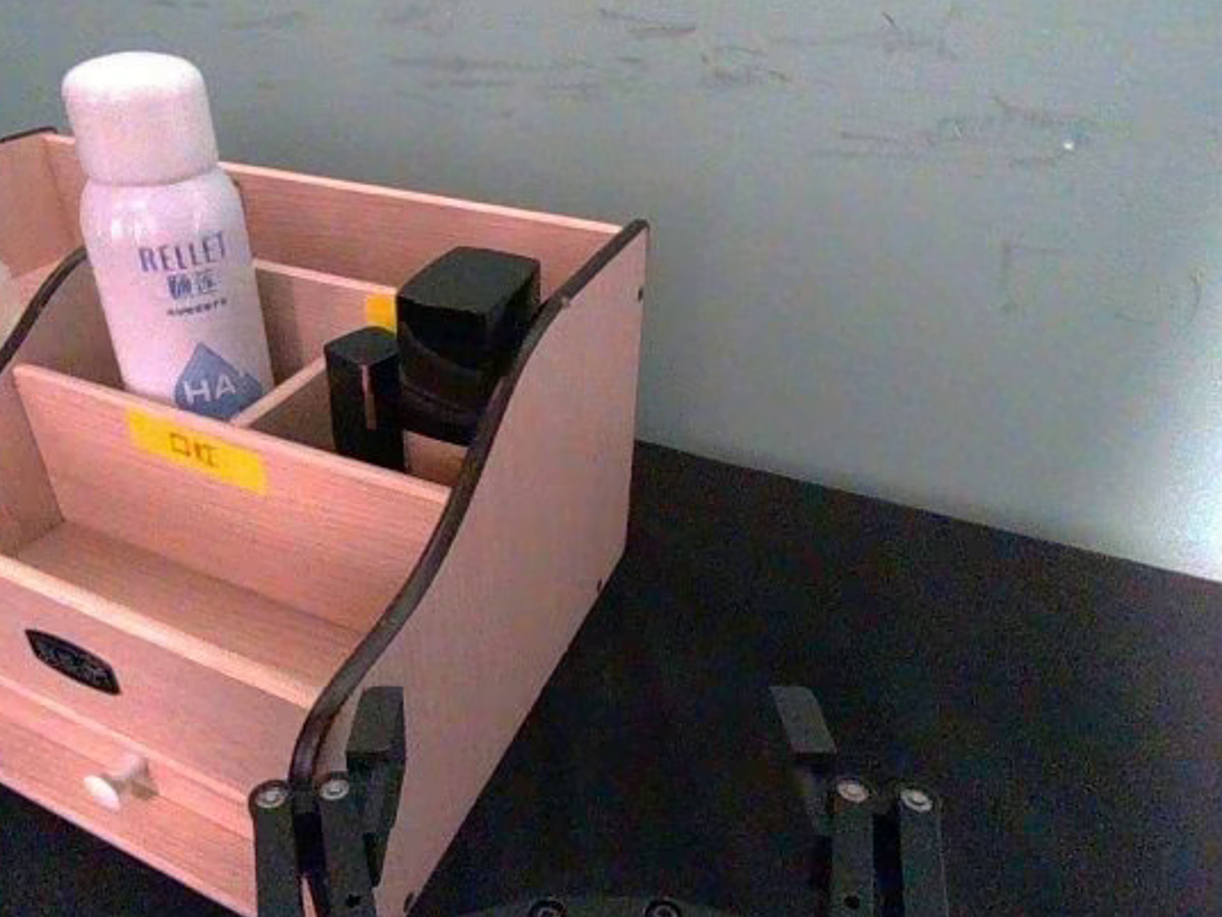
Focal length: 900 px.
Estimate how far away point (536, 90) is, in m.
0.38
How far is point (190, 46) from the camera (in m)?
0.44
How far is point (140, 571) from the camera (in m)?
0.29
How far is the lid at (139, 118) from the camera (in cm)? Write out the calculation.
Physical size ≈ 3.4 cm
Edge pixels: (73, 131), (208, 106)
Size in the image = √((208 − 73)² + (131 − 106)²) = 137 px
Depth = focal length × physical size ÷ size in the image = 900 × 3.4 ÷ 137 = 22.3 cm
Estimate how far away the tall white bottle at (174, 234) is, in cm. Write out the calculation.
Physical size ≈ 4.1 cm
Edge pixels: (90, 254), (241, 219)
Size in the image = √((241 − 90)² + (254 − 219)²) = 155 px
Depth = focal length × physical size ÷ size in the image = 900 × 4.1 ÷ 155 = 23.8 cm
